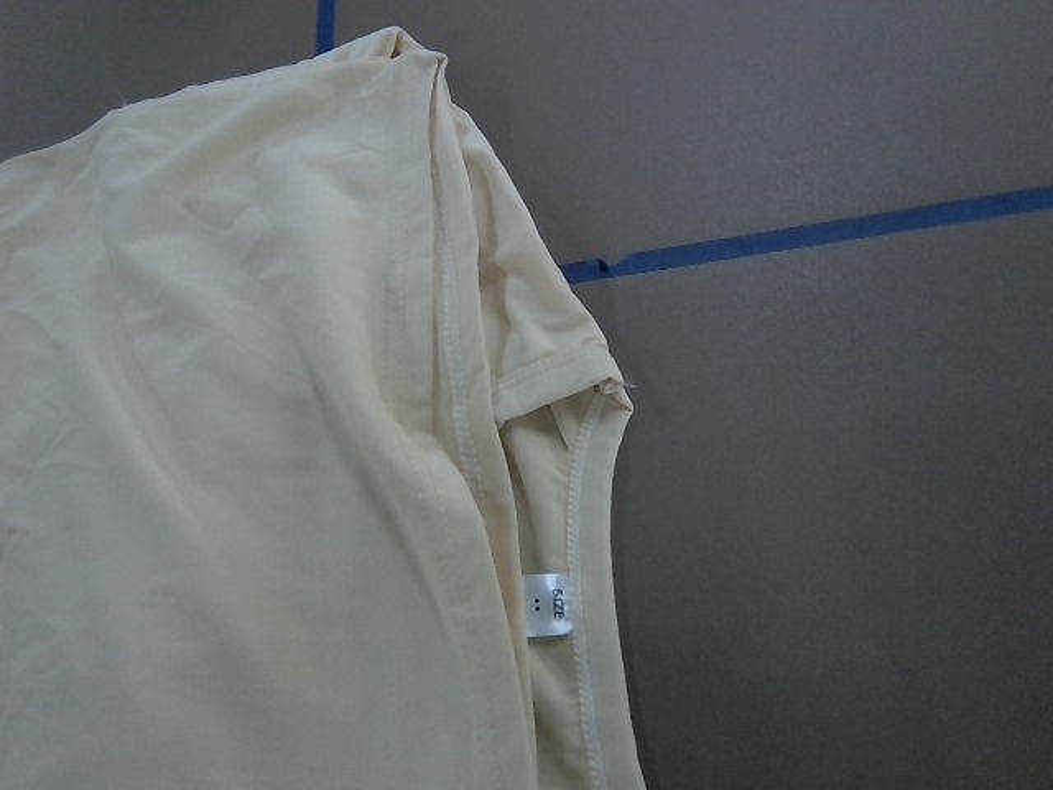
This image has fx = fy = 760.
### Measure the width of the label at column 547, row 591 from the image.
a) 1.5cm
b) 2.6cm
a) 1.5cm

### I'd like the distance from the camera to the label at column 547, row 591.
a) 26.4cm
b) 14.4cm
c) 7.8cm
a) 26.4cm

